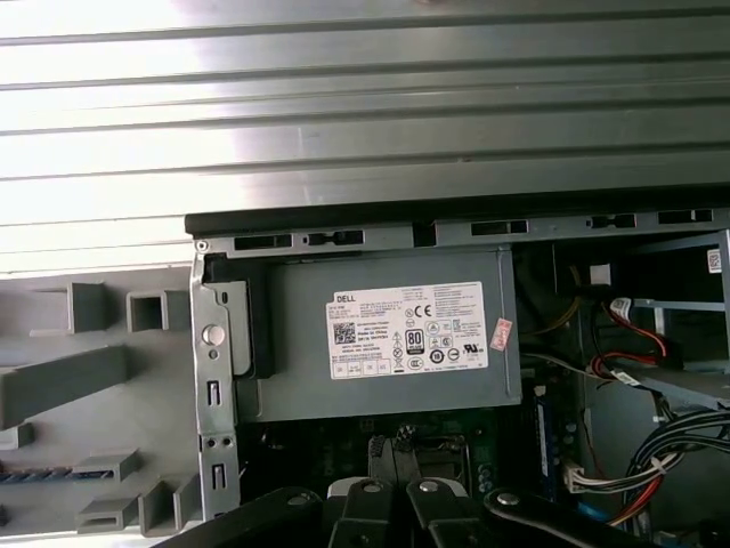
Give the depth of the stick at column 34, row 470 relative to the camera.
A. 36 cm B. 17 cm

A

the point at column 671, row 451 further than 20 cm from cam
A. Yes B. No

A

So how far away from us is the point at column 256, row 227 in this picture?
A. 39 cm B. 21 cm

B

Say the depth of the point at column 697, row 227.
A. 22 cm B. 12 cm C. 7 cm

A

